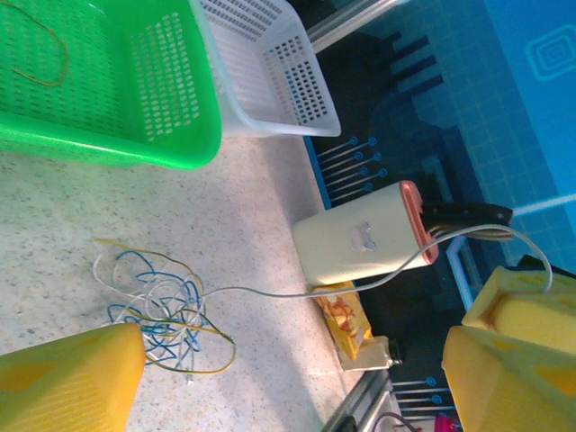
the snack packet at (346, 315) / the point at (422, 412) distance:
341 millimetres.
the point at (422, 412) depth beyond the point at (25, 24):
415 millimetres.
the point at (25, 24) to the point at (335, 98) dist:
610 millimetres.
